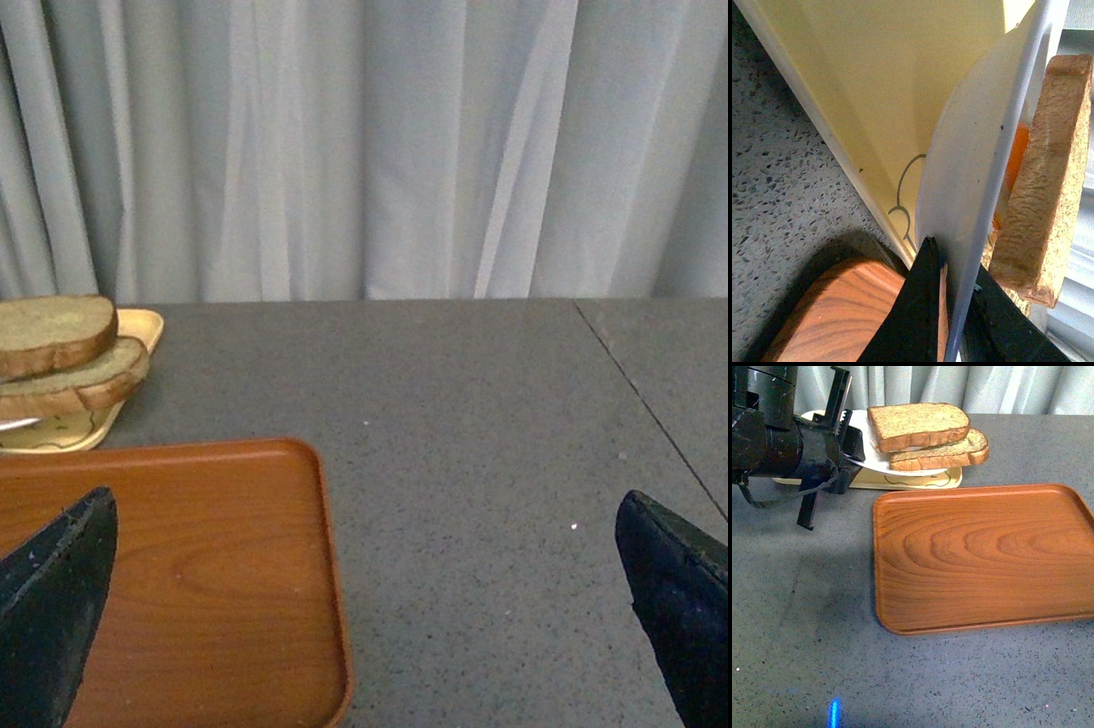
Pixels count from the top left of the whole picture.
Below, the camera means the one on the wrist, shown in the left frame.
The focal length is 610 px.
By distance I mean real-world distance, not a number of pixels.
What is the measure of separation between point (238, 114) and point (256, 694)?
1.569ft

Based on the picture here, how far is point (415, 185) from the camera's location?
1.971ft

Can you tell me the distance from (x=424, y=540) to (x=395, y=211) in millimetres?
349

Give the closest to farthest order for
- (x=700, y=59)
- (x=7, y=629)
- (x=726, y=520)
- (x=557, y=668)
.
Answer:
1. (x=7, y=629)
2. (x=557, y=668)
3. (x=726, y=520)
4. (x=700, y=59)

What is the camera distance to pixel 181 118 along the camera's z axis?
0.579m

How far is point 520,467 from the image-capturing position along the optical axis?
467 mm

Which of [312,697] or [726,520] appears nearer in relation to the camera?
[312,697]

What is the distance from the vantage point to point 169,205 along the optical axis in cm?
62.9

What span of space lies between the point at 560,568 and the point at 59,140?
57.3cm

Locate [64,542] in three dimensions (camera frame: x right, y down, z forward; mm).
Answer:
(-41, 24, 79)

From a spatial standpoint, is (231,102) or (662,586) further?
(231,102)

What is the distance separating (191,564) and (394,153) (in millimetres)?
415

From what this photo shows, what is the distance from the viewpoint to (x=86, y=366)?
1.462 ft

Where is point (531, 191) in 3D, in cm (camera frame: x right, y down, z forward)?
(16.5, -17.1, 61.4)

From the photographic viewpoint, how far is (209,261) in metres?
0.653

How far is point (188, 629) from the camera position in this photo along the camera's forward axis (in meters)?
0.336

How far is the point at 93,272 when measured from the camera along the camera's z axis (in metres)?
0.660

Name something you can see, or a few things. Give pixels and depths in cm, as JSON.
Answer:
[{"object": "pale curtain", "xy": [331, 137], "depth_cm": 60.7}]
